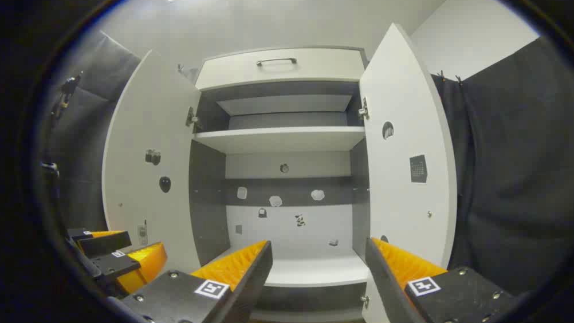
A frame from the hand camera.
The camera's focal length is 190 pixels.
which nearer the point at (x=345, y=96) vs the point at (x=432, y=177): the point at (x=432, y=177)
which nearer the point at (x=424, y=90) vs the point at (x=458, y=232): the point at (x=424, y=90)
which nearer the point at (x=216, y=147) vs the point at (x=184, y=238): the point at (x=184, y=238)
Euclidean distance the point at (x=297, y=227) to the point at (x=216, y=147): 17.7 in
